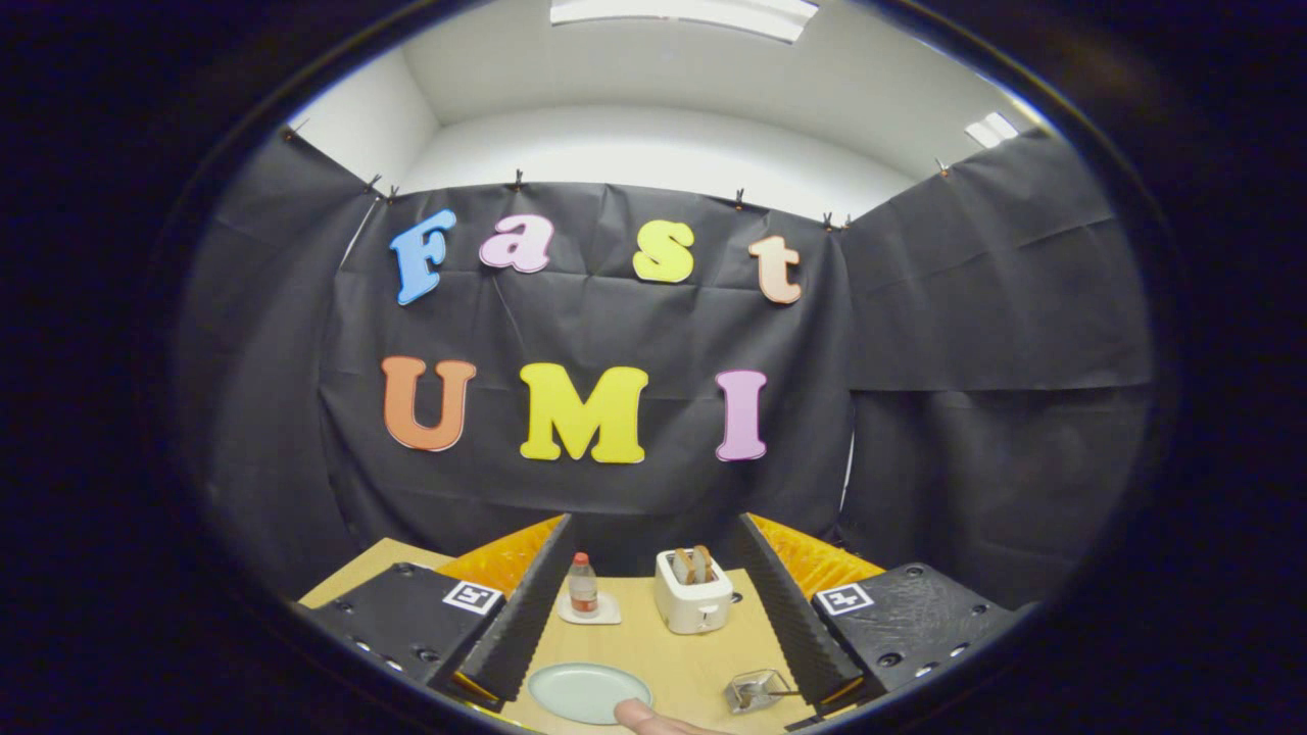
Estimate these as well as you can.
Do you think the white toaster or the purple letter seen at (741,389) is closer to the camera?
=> white toaster
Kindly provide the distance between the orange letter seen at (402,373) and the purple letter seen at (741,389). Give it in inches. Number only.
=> 40.4
